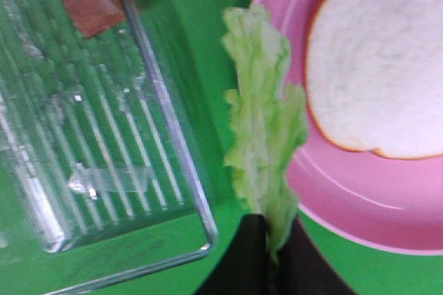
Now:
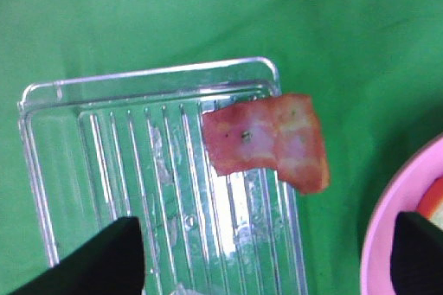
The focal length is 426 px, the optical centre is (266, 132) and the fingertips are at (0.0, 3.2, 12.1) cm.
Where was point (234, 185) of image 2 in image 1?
[106, 46]
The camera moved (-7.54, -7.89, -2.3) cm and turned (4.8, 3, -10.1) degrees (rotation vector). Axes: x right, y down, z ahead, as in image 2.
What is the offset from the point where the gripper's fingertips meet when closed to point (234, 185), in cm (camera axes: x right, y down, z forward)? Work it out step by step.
In image 1: (106, 46)
Lens distortion: small
With the camera's turn undone = (106, 46) rotated by (-4.8, -3, 10.1) degrees = (98, 52)
Disparity in x = 98 − 234 = -136 px
Pixels from centre = 98 − 266 = -168 px
Depth = (focal length × move right − pixels from centre × move ahead) ÷ disparity = (426 × (-7.54) − (-168) × (-2.3)) ÷ (-136) = (-3212.04 − 386.4) ÷ (-136) = -3598.44 ÷ (-136) = 26.5 cm
Right of the camera = (x − centre x) × depth ÷ focal length = (234 − 266) × 26.5 ÷ 426 = -2.0 cm
Down from the camera = (y − centre y) × depth ÷ focal length = (185 − 132) × 26.5 ÷ 426 = 3.3 cm
From the fingertips = (right, down, depth) − fingertips = (-2.0, 3.3, 26.5) − (0.0, 3.2, 12.1) = (-2.0, 0.1, 14.4) cm
Would the fingertips close on that exact spot? no
